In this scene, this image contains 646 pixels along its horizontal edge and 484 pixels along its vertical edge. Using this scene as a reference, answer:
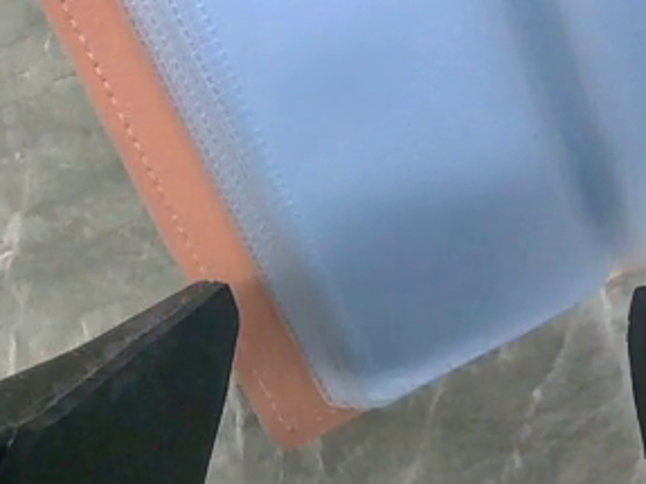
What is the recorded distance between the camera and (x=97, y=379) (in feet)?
0.344

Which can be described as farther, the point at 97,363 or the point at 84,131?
the point at 84,131

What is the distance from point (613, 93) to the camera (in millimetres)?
168

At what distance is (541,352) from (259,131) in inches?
3.36

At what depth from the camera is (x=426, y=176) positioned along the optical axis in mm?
166

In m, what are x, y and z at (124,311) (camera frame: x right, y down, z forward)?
(-0.038, 0.013, 0.180)

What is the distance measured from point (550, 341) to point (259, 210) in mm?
76

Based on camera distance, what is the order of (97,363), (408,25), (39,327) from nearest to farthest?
1. (97,363)
2. (408,25)
3. (39,327)

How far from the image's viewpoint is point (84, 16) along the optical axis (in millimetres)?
163

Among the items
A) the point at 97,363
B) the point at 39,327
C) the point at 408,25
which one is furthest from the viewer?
the point at 39,327

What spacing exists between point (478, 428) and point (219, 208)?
0.079 meters

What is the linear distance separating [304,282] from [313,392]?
29mm

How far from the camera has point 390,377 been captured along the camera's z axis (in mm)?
184

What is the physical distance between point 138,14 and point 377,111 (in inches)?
1.81

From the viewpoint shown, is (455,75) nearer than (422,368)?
Yes

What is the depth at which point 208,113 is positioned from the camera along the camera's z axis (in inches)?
6.41

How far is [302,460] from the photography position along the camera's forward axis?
19.7cm

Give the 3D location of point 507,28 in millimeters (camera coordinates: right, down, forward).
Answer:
(34, -40, 160)

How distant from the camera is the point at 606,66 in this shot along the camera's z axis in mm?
166

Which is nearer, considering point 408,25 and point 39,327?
point 408,25

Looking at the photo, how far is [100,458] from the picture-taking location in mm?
104

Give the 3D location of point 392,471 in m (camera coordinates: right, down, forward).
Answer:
(0.016, 0.052, 0.201)

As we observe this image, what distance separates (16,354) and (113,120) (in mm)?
49
